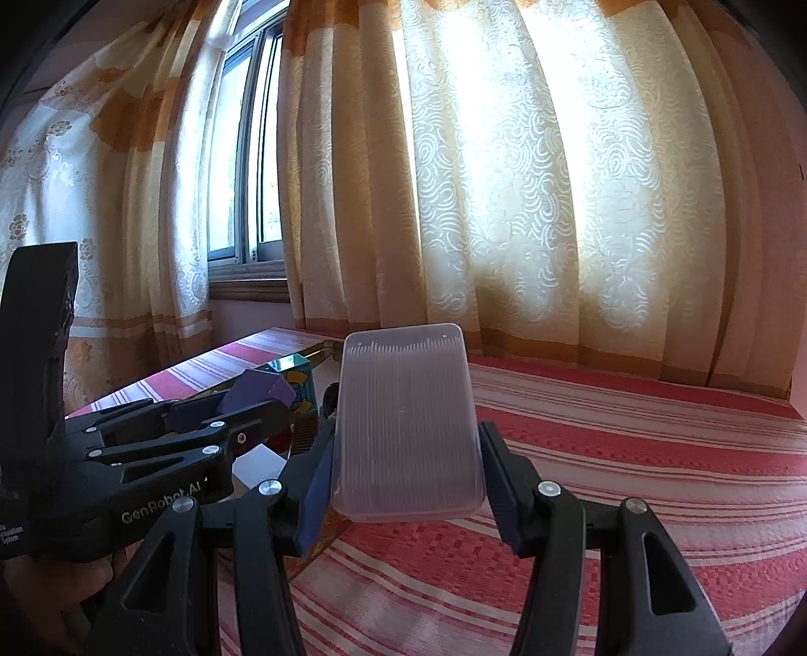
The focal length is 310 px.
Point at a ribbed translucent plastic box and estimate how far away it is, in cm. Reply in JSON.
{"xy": [407, 458], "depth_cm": 9.9}
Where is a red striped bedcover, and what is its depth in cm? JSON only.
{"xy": [600, 436], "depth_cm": 27.1}
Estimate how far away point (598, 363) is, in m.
0.420
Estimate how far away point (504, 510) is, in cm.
7.7
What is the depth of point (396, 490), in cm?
9.3
